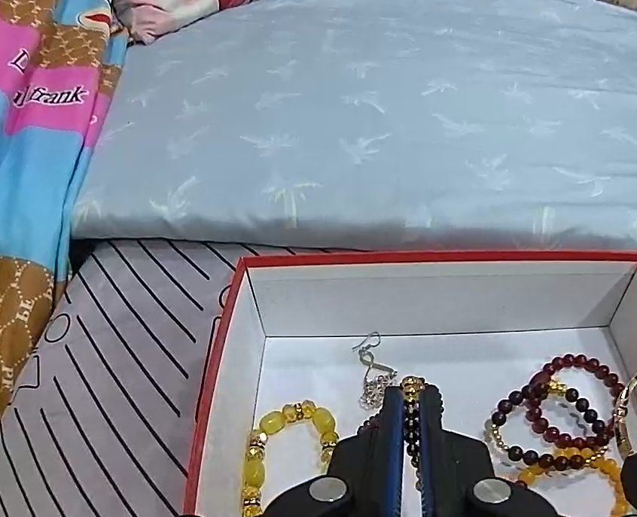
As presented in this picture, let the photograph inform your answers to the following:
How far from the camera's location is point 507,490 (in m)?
0.069

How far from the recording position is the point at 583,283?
0.234 m

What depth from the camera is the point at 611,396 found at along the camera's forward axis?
21.9 centimetres

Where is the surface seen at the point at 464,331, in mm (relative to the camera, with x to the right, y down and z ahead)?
(87, 44, 265)

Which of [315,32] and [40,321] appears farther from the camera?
[315,32]

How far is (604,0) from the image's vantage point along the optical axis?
78.4 cm

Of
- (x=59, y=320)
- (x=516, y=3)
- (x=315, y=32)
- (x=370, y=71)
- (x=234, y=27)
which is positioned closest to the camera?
(x=59, y=320)

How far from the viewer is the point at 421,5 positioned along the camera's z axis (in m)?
0.738

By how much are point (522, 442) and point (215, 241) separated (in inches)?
9.62

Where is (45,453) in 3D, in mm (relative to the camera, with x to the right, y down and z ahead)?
(-170, 110, 225)

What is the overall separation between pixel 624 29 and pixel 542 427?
0.876m

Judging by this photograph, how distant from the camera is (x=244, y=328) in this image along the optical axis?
0.240m

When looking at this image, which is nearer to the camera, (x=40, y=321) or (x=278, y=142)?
(x=40, y=321)

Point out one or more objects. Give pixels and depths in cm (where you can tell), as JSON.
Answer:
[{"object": "light blue quilt", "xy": [447, 114], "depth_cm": 40.8}, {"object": "yellow bead bracelet", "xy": [289, 430]}]

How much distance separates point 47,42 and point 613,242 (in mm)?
665

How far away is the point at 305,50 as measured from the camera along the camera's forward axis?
22.12 inches

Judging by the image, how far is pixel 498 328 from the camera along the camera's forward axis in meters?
0.263
